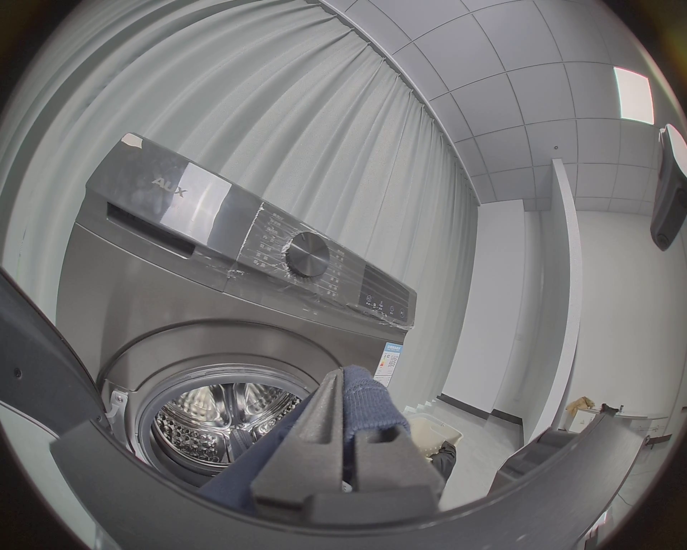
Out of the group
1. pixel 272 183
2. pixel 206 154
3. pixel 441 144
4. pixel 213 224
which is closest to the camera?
pixel 213 224

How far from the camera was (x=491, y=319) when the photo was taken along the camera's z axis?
188.1 cm

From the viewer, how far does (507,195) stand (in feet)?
6.88

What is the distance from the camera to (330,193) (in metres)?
0.87

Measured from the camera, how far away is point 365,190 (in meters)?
1.00

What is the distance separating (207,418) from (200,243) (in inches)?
22.59

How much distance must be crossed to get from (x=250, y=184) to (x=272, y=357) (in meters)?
0.69

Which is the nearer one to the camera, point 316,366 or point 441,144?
point 316,366

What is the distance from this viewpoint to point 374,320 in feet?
1.08

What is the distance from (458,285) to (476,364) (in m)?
1.00

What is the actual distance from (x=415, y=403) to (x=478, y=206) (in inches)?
118.37

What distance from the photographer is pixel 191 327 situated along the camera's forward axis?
0.583 ft

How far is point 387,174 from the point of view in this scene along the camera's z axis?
110.5 centimetres

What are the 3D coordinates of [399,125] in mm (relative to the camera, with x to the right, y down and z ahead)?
(450, -1191, 1205)

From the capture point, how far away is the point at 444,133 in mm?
1668

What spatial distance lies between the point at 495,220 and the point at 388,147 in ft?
7.53

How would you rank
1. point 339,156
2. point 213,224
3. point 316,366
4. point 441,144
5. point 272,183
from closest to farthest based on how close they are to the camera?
point 213,224, point 316,366, point 272,183, point 339,156, point 441,144

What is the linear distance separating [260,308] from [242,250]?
7.4 cm

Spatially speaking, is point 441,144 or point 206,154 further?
point 441,144

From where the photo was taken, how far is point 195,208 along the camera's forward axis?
0.534 feet

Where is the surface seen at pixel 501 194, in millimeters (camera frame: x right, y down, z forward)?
(2415, -1209, 2152)

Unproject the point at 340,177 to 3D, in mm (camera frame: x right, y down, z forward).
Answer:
(-13, -502, 901)

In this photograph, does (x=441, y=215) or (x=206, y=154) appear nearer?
(x=206, y=154)
